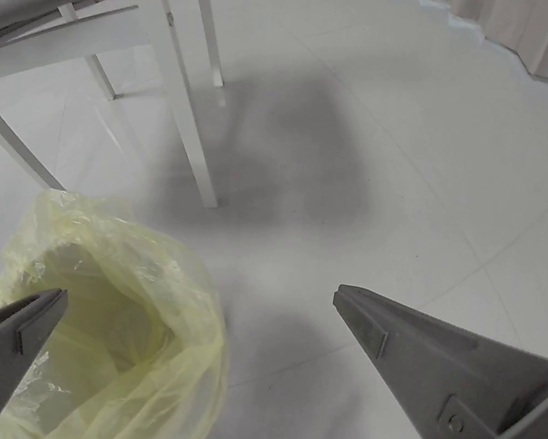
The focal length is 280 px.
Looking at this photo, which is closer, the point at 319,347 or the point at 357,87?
the point at 319,347

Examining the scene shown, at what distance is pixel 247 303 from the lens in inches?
18.37

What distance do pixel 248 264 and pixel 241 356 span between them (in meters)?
0.149

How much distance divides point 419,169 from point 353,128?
0.171 metres

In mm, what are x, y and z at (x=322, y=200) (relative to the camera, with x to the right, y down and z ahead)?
(92, -34, 550)

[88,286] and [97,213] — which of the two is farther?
[88,286]

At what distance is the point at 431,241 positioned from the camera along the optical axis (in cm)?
51.8

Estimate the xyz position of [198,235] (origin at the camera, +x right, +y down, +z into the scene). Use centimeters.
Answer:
(-13.7, 3.2, 51.3)

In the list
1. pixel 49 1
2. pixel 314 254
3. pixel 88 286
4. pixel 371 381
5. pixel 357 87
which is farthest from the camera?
pixel 357 87

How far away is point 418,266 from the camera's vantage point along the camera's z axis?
0.499m

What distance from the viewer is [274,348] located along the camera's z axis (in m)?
0.440

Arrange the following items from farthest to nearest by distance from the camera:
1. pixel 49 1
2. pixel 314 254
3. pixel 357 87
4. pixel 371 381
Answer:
1. pixel 357 87
2. pixel 314 254
3. pixel 371 381
4. pixel 49 1

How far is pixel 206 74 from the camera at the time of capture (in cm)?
72.1

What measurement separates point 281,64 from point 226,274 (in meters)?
0.602

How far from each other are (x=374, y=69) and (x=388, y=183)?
14.92 inches

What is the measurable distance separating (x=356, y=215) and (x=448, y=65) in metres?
0.628

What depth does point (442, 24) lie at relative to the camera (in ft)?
2.862

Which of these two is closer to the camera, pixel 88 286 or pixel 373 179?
pixel 88 286

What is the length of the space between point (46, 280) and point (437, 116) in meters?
0.837

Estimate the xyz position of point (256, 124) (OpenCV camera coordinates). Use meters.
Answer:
(-0.035, -0.219, 0.634)

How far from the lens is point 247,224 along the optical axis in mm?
526

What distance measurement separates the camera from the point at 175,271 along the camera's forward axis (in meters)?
0.224

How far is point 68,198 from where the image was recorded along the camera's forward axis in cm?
24.6
